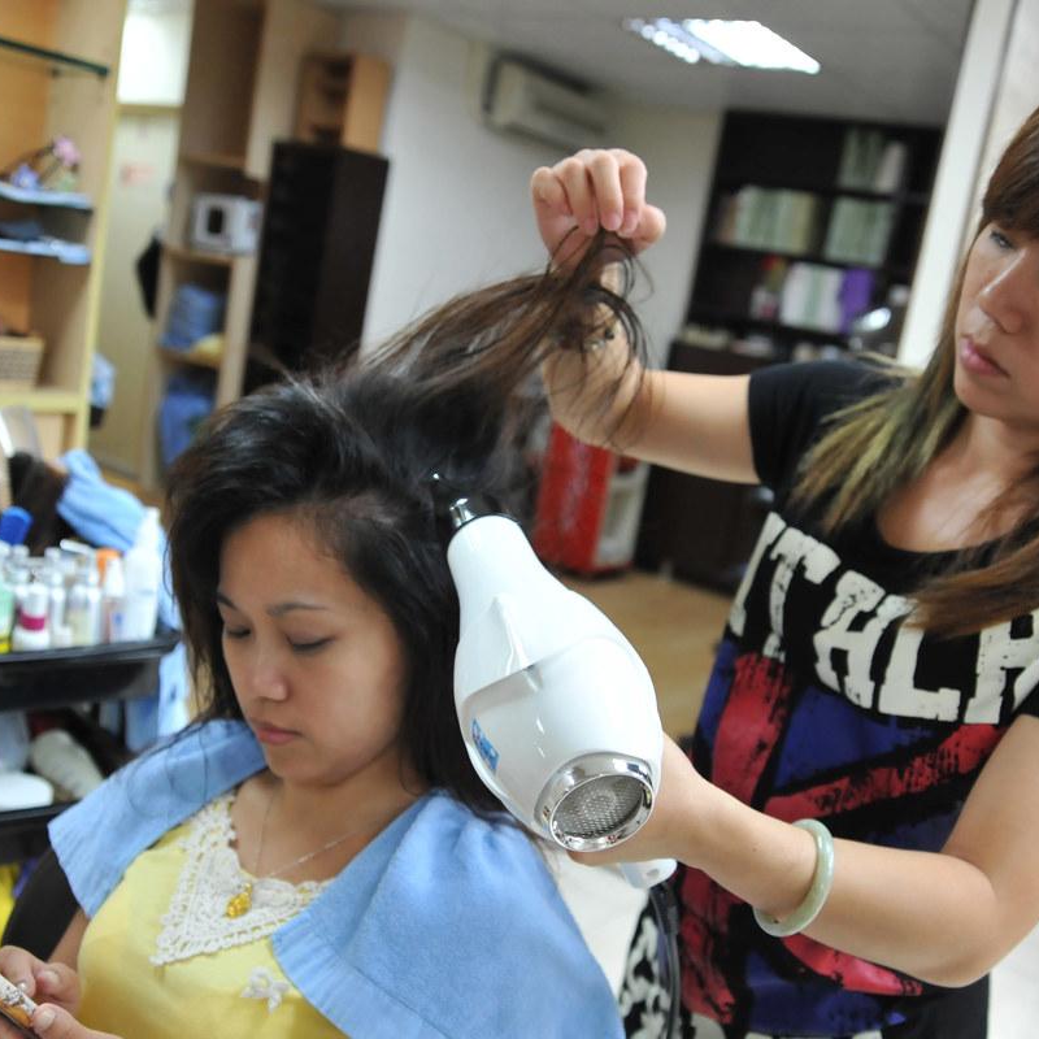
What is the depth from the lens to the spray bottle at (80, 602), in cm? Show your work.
Opposite edges: (82, 558), (82, 646)
Actual size parallel to the image plane ≈ 12.4 cm
Size in pixels = 646 − 558 = 88 px
Focal length ≈ 1080 px
Depth = focal length × actual size / size in pixels = 1080 × 12.4 / 88 = 152.2 cm
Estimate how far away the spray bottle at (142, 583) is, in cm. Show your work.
Opposite edges: (146, 508), (140, 641)
Actual size parallel to the image plane ≈ 19.4 cm
Size in pixels = √((146 − 140)² + (641 − 508)²) = 133 px
Depth = focal length × actual size / size in pixels = 1080 × 19.4 / 133 = 157.5 cm
